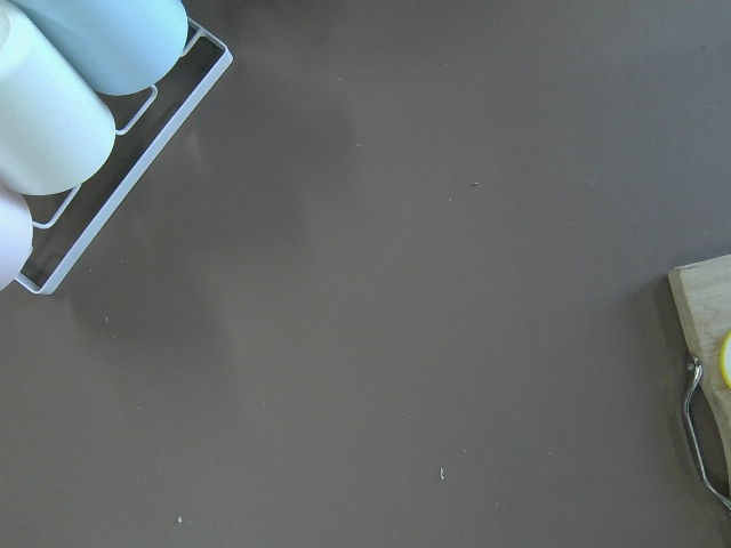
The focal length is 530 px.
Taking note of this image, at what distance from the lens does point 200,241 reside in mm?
387

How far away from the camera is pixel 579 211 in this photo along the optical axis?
0.379 m

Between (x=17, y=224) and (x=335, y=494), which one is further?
(x=335, y=494)

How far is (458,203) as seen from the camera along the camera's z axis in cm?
38.3

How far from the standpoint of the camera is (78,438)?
0.378 m

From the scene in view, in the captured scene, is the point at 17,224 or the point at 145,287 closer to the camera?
the point at 17,224

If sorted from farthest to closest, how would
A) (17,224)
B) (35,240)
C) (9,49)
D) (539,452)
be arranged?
(35,240)
(539,452)
(17,224)
(9,49)

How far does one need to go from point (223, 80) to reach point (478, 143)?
0.639 feet

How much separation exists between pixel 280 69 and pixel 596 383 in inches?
12.65

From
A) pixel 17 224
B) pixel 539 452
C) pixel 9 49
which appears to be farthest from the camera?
pixel 539 452

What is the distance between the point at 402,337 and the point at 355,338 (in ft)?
0.109

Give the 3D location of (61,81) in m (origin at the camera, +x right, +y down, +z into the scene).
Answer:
(-0.157, -0.101, 0.272)

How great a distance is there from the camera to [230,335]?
1.247 ft

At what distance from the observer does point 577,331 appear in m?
0.372

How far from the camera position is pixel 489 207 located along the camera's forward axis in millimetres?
382

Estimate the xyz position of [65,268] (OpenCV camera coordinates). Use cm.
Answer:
(-21.8, -0.6, 38.5)

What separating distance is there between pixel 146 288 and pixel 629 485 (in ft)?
1.199

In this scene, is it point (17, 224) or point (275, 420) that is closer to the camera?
point (17, 224)

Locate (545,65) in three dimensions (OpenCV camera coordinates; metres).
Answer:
(0.131, -0.155, 0.389)

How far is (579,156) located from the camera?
1.255 ft

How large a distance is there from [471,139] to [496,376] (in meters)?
0.170

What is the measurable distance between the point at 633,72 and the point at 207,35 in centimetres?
31.3

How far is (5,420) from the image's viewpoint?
38.1cm
